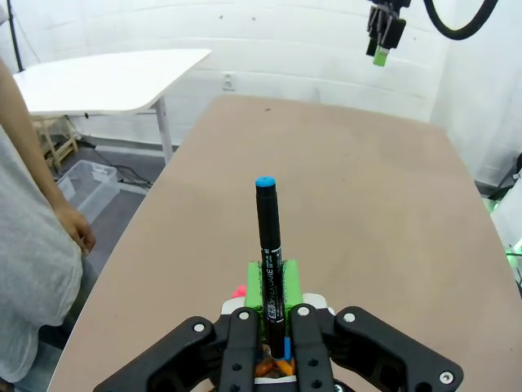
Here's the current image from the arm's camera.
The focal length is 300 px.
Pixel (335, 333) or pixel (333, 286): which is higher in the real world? Pixel (335, 333)
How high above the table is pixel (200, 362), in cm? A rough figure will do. 19 cm
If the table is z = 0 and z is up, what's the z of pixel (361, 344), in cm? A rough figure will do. 20 cm
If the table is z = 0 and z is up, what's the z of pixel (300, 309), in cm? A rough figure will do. 20 cm
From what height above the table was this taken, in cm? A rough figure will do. 30 cm
